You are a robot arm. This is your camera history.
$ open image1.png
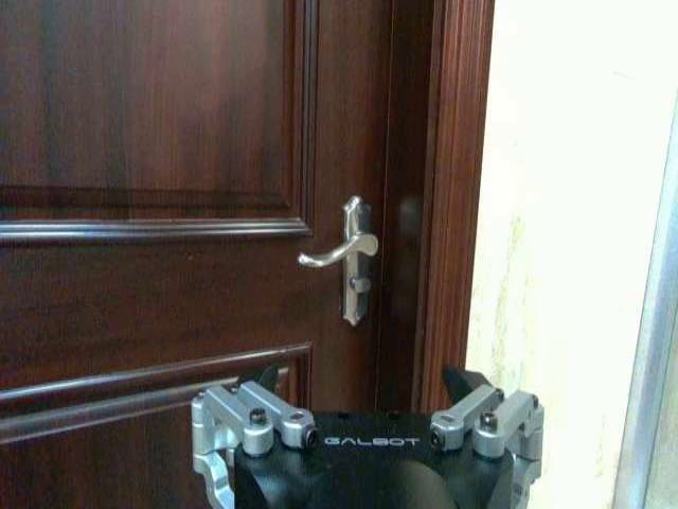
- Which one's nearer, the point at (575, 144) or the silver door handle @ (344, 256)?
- the silver door handle @ (344, 256)
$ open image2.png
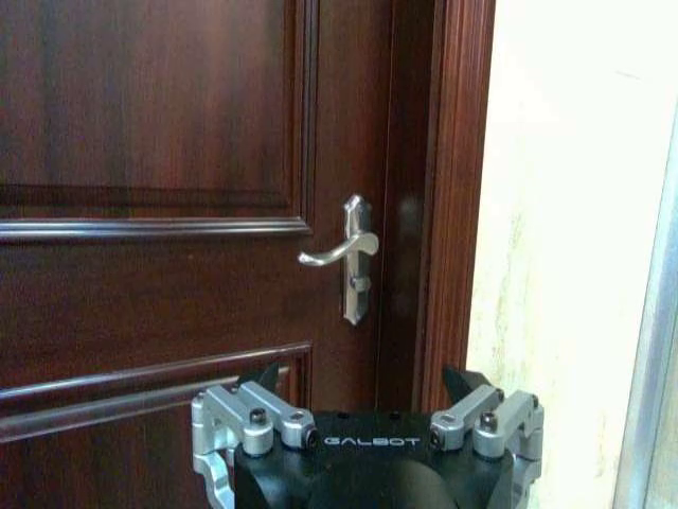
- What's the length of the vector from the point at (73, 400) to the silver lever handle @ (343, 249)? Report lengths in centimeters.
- 36.9 cm
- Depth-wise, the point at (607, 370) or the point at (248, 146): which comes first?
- the point at (248, 146)
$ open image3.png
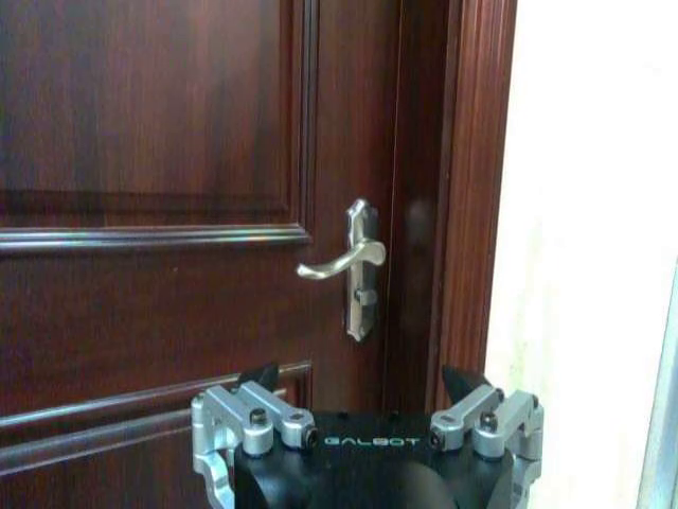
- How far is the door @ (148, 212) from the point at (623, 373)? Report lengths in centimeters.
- 81.6 cm
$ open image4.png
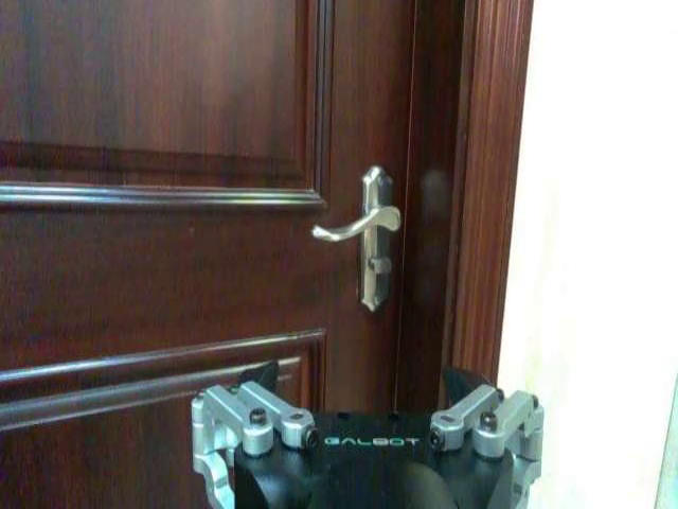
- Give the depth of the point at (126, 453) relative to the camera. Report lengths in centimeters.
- 41.4 cm
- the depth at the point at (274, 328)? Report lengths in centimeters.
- 46.4 cm
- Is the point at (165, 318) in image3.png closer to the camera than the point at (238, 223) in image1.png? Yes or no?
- yes
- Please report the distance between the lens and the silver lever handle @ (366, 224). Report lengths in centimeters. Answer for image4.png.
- 43.5 cm
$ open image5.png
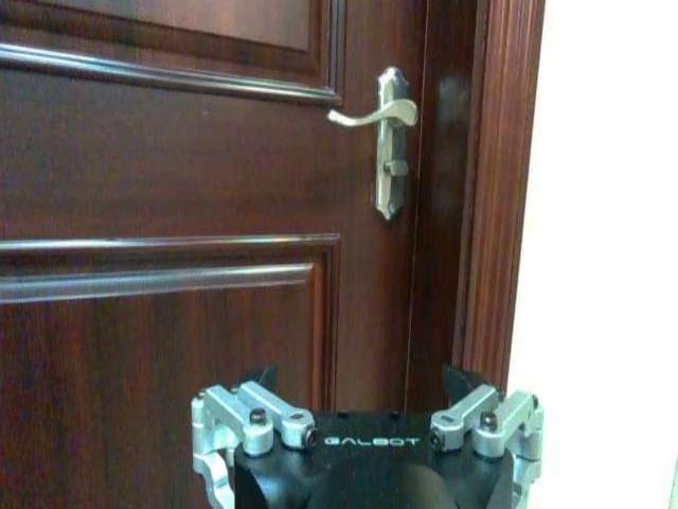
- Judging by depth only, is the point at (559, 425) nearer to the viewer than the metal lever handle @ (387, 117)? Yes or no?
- no
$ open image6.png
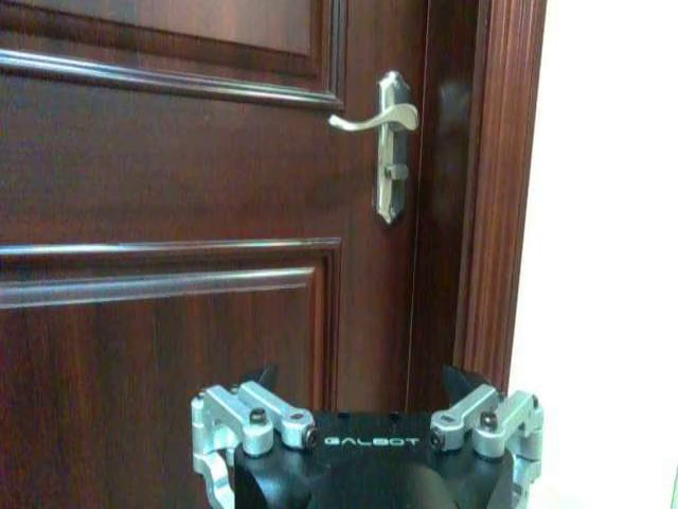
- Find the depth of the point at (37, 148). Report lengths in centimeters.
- 34.7 cm
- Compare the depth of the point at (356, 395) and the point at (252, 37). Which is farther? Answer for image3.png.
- the point at (356, 395)
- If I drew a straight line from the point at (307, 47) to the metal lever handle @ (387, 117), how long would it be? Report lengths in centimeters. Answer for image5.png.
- 12.0 cm
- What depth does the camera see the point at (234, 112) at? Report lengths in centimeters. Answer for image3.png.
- 41.1 cm
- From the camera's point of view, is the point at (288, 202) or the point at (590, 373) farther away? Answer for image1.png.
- the point at (590, 373)
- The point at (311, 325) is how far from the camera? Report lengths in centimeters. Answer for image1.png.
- 54.2 cm
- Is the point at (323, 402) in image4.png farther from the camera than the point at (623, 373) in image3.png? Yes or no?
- no
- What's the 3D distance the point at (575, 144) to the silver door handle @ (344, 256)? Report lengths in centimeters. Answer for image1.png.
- 42.9 cm
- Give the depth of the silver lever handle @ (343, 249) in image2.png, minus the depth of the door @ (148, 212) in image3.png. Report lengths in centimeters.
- 10.1 cm
